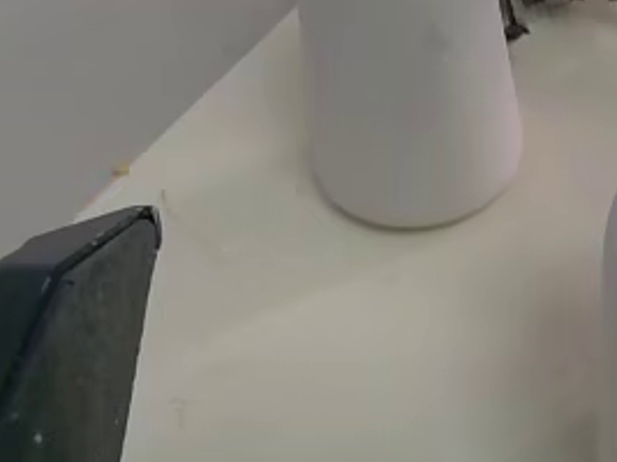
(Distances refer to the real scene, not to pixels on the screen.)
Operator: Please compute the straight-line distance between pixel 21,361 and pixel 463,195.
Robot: 10.9 inches
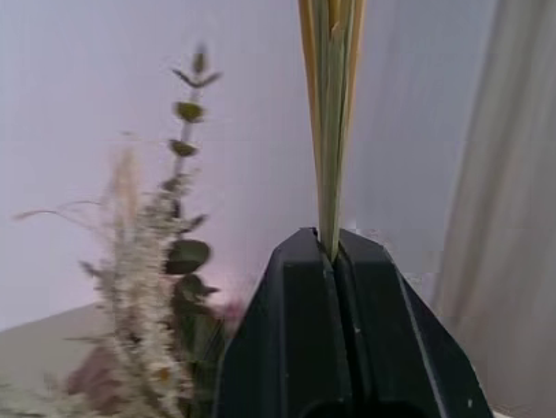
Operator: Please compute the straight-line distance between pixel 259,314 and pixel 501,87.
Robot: 54.4 inches
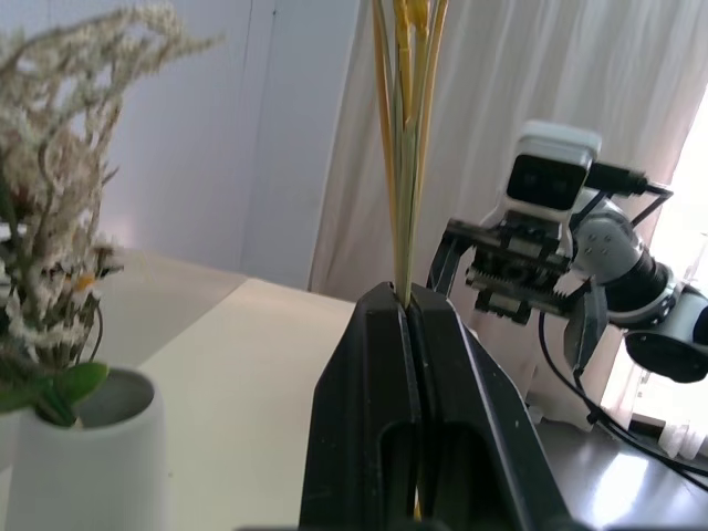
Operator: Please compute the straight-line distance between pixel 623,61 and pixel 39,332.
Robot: 64.0 inches
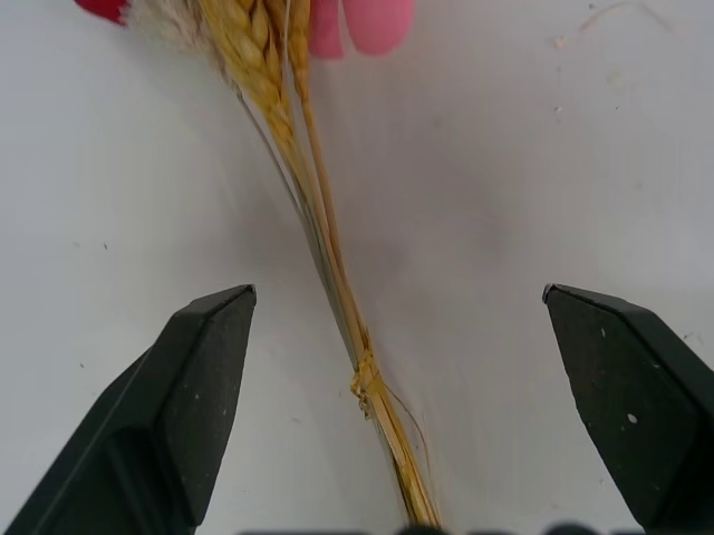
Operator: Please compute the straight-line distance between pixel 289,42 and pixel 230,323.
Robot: 3.0 inches
